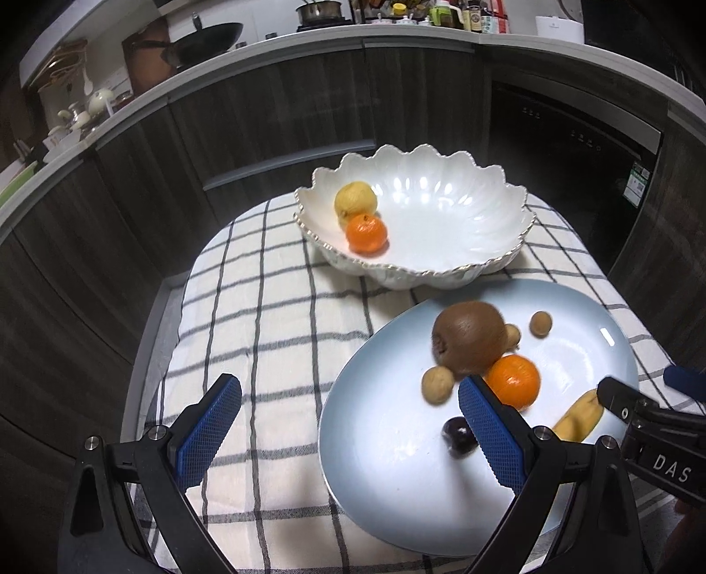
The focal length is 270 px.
Q1. Can you tell how far pixel [376, 285] is from the camera? Round it.
A1. 0.29 metres

Q2. Of the two, pixel [433, 101] and pixel [524, 395], which is closest to the camera?
A2. pixel [524, 395]

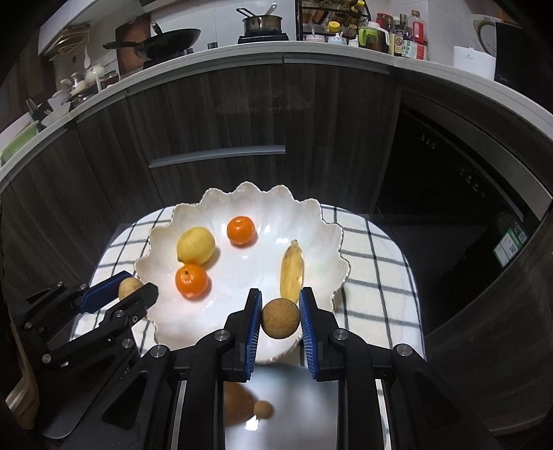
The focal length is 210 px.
Q3. Can you tell how far pixel [216, 138] is from the camera? Round it.
A3. 0.70 metres

Q4. Of the two, pixel [191, 262] and pixel [185, 353], which is closest to the camera?
A4. pixel [185, 353]

